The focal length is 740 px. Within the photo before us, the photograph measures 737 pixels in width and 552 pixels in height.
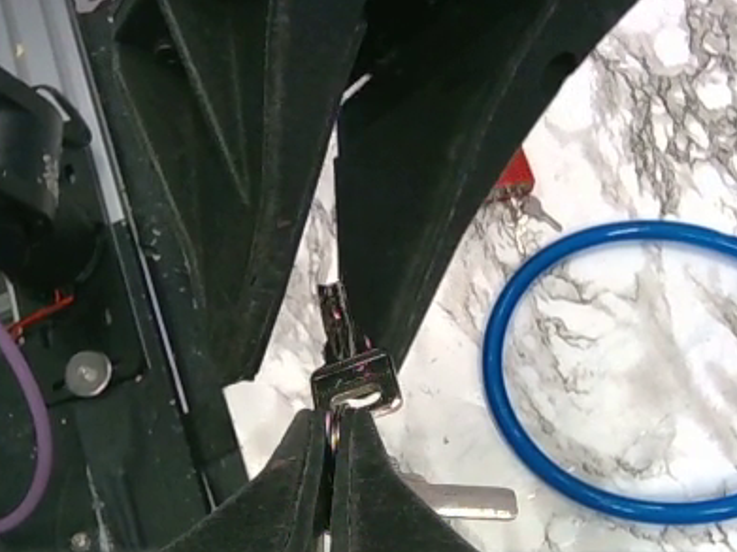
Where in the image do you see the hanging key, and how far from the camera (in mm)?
(355, 366), 156 mm

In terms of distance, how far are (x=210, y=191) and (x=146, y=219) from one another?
0.374m

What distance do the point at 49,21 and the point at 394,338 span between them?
0.531 m

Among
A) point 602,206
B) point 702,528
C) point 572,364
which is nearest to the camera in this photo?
point 702,528

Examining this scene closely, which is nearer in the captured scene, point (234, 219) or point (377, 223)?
point (234, 219)

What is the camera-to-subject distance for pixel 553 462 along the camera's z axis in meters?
0.399

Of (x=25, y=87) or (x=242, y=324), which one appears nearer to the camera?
(x=242, y=324)

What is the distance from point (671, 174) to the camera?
468 millimetres

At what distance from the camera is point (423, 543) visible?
7.8 cm

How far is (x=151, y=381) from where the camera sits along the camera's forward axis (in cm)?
45.5

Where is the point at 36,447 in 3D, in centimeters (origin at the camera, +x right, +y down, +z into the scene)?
(-20.0, 10.3, 43.7)

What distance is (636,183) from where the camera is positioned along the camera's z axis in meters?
0.468

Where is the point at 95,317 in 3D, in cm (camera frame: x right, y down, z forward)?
(-17.4, 2.7, 46.9)

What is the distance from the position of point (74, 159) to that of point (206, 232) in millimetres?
412

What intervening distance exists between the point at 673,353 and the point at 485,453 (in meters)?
0.124

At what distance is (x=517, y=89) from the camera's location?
149 mm

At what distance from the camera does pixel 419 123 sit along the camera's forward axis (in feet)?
0.537

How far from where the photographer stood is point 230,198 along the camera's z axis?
0.480 feet
